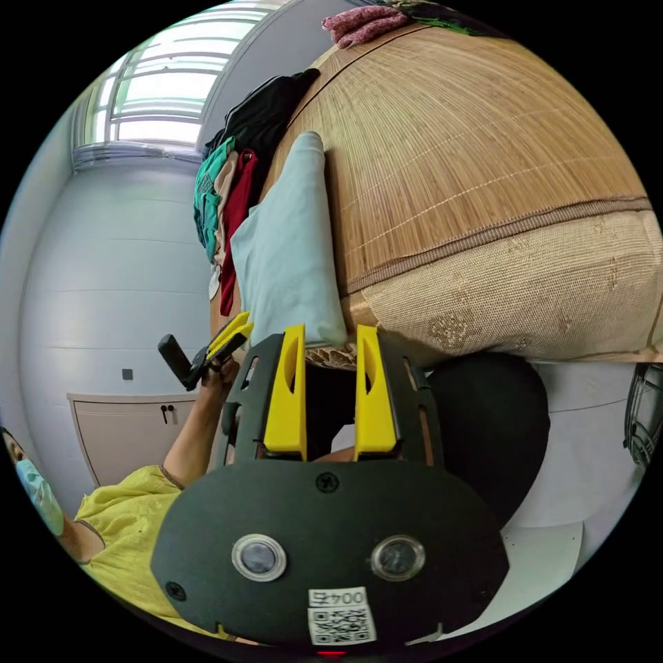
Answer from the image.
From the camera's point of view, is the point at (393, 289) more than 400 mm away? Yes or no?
No.
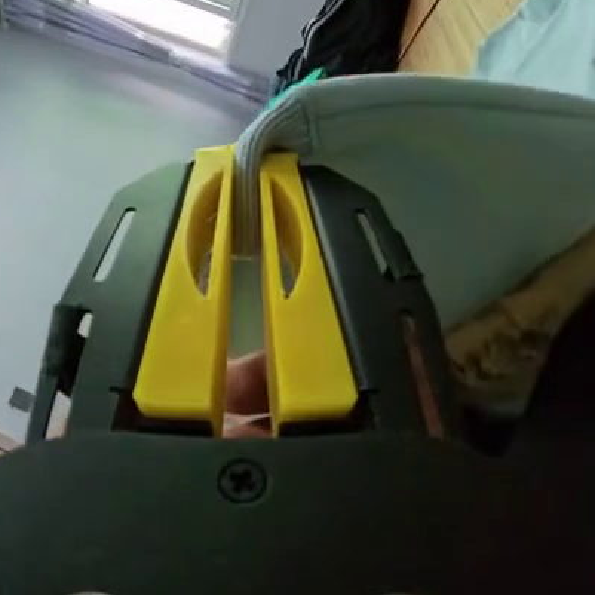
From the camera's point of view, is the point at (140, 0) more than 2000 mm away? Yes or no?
Yes.
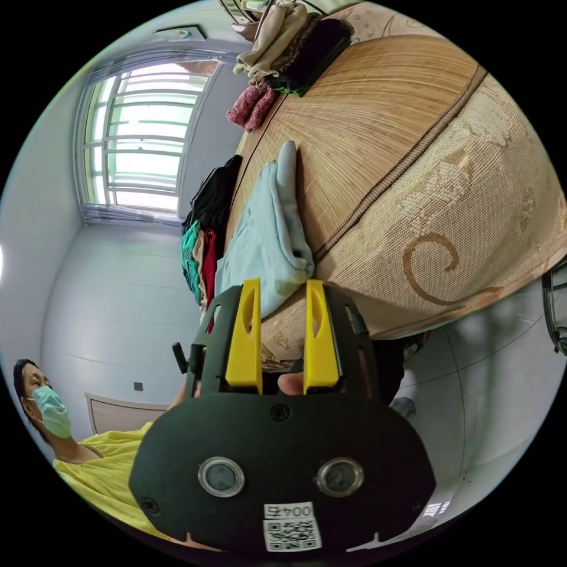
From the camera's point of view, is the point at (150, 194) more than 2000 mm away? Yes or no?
Yes.
